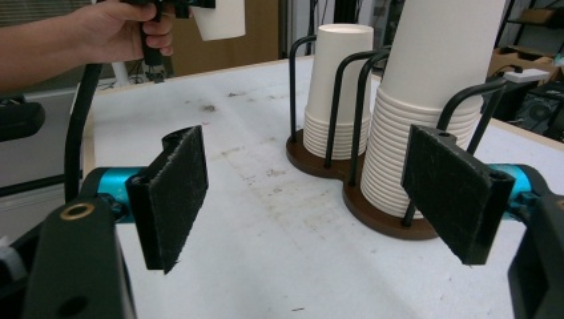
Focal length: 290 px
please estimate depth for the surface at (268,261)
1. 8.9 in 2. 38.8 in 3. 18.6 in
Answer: 1
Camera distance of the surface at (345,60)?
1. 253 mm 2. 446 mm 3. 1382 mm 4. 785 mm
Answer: 1
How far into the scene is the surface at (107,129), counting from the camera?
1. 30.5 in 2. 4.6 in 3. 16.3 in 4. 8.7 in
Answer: 3
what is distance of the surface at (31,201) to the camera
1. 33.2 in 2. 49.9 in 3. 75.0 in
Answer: 2
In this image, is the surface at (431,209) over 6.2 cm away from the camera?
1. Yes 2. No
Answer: 1
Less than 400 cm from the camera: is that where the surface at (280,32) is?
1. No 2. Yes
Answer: 2
